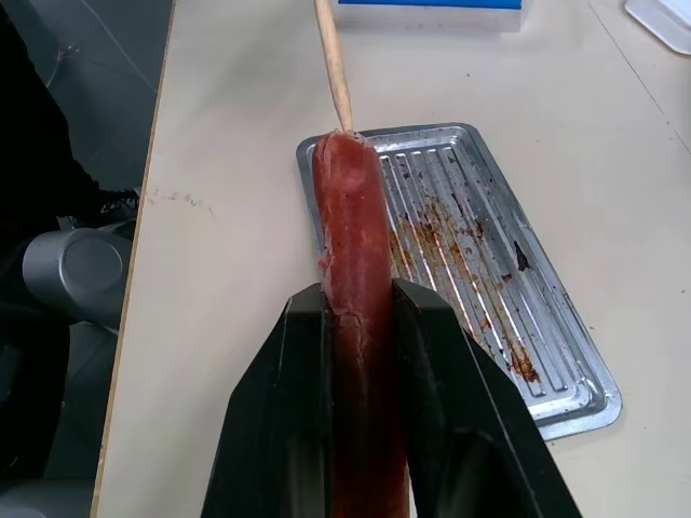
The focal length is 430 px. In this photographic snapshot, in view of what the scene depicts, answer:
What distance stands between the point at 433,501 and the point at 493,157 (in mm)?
294

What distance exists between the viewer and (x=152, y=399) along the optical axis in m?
0.240

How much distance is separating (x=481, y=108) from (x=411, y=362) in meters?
0.322

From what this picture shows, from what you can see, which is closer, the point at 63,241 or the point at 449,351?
the point at 449,351

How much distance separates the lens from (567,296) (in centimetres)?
25.9

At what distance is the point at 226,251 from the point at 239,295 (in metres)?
0.033

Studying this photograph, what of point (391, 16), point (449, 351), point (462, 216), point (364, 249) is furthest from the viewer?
point (391, 16)

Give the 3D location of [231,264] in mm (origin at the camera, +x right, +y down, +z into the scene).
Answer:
(-70, 5, 279)

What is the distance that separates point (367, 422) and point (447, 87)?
0.336m

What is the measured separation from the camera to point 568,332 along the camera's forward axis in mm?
247

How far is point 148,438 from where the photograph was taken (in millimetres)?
230

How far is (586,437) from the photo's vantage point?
22.2cm

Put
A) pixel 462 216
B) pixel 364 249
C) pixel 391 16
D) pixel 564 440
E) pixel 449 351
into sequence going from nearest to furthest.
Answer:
pixel 449 351, pixel 364 249, pixel 564 440, pixel 462 216, pixel 391 16

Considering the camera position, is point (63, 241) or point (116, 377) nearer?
point (116, 377)

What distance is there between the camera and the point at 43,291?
1.257ft

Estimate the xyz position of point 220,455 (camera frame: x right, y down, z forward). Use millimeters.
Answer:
(-16, 27, 58)

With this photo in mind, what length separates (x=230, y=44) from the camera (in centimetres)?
38.6

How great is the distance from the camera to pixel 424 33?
0.392m

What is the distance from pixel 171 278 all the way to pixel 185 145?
0.113 metres

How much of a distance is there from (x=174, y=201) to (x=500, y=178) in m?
0.231

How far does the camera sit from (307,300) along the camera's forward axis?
8.6 centimetres

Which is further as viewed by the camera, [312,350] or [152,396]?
[152,396]

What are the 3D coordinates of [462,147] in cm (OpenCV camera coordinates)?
(9.1, -8.2, 31.6)
